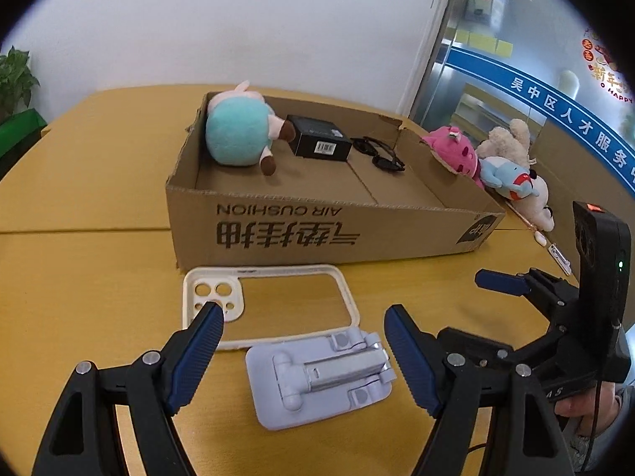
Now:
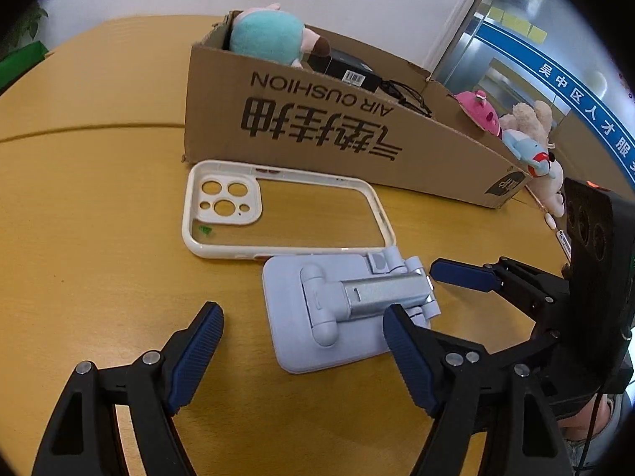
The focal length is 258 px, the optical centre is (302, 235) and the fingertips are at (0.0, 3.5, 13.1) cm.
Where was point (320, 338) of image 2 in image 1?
[288, 406]
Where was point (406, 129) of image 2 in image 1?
[359, 219]
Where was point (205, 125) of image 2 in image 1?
[188, 244]
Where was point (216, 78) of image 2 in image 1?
[189, 212]
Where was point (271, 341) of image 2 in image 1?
[253, 408]
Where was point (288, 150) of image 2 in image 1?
[260, 253]
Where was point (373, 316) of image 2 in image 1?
[332, 387]
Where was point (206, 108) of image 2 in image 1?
[186, 232]
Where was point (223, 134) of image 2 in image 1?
[204, 249]
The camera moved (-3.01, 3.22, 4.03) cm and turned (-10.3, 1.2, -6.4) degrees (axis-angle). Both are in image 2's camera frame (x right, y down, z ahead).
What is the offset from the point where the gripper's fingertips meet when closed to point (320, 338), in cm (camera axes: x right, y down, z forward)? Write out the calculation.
Match in image 1: (288, 406)
Lens distortion: too large to triangulate
Estimated depth ≈ 11.7 cm
Right of the camera ≈ 0.9 cm
Down from the camera ≈ 5.0 cm
Offset = (right, down, depth) - fingertips = (0.9, 5.0, 11.7) - (0.0, 3.5, 13.1) = (0.9, 1.5, -1.4) cm
Between the fingers? maybe
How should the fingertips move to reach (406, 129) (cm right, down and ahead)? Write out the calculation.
Match in image 1: (359, 219)
Lens distortion: too large to triangulate
Estimated depth ≈ 16.8 cm
Right of the camera ≈ 7.6 cm
Down from the camera ≈ -7.8 cm
Offset = (right, down, depth) - fingertips = (7.6, -7.8, 16.8) - (0.0, 3.5, 13.1) = (7.6, -11.3, 3.7) cm
Between the fingers? no
